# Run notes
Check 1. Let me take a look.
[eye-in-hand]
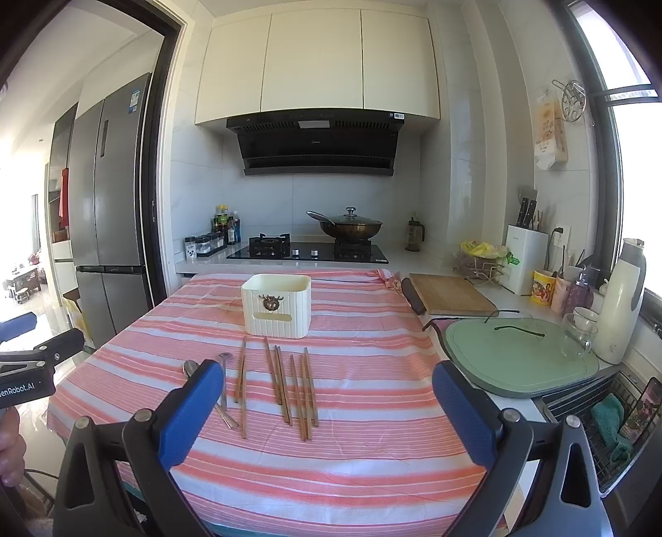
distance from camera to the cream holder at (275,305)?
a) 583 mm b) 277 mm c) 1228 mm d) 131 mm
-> a)
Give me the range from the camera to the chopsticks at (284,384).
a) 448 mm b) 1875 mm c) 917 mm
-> a)
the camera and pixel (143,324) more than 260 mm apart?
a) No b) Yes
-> b)
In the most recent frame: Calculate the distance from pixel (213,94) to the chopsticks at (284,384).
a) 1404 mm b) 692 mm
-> a)
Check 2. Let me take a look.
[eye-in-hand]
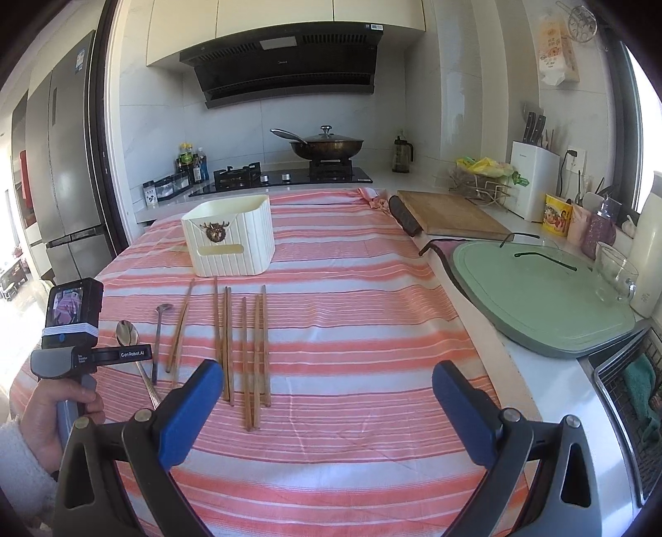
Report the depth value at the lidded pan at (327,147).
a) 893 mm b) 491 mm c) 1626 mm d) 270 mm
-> a)
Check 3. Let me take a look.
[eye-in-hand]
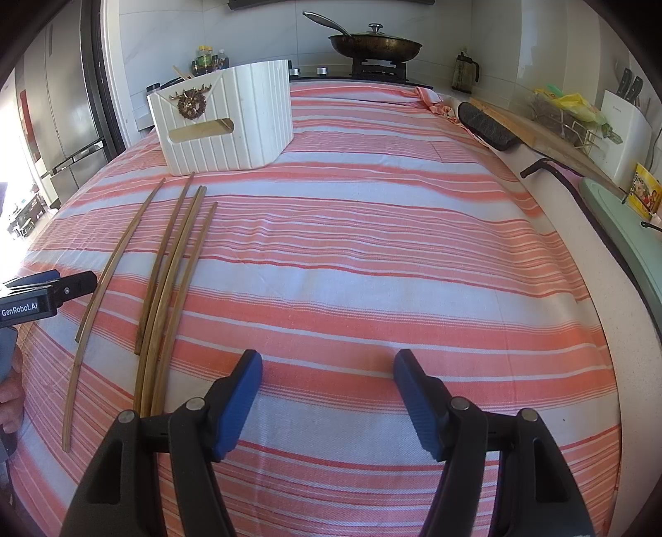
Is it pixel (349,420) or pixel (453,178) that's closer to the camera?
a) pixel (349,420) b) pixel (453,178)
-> a)
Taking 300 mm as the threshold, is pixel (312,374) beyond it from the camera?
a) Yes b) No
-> b)
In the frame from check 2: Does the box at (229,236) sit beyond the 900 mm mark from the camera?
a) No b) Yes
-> a)
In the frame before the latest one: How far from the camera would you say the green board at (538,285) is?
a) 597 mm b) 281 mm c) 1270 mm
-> b)
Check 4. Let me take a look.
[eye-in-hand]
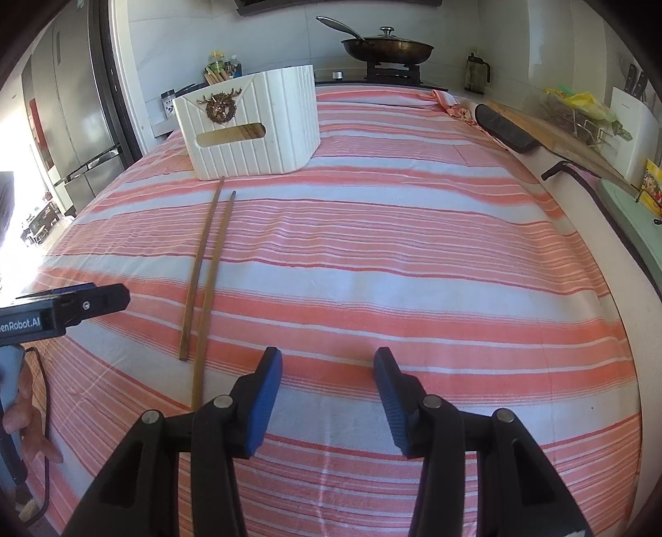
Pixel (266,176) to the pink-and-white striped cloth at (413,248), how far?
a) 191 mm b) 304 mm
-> a)
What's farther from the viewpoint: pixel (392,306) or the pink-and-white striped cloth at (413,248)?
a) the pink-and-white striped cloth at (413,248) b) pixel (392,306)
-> a)
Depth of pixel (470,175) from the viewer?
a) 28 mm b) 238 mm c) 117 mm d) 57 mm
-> b)
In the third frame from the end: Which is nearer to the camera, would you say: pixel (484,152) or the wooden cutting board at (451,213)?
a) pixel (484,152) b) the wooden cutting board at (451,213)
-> b)
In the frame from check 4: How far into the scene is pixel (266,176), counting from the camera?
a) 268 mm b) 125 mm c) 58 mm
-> a)
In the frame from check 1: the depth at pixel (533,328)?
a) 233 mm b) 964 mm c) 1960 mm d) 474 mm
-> d)
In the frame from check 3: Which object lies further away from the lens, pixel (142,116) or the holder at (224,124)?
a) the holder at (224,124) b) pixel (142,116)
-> b)
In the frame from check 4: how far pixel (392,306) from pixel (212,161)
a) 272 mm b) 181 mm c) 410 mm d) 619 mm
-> a)
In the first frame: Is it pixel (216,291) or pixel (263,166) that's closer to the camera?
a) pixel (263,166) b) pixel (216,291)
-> b)
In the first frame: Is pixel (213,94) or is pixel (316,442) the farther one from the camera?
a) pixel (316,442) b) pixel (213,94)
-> b)
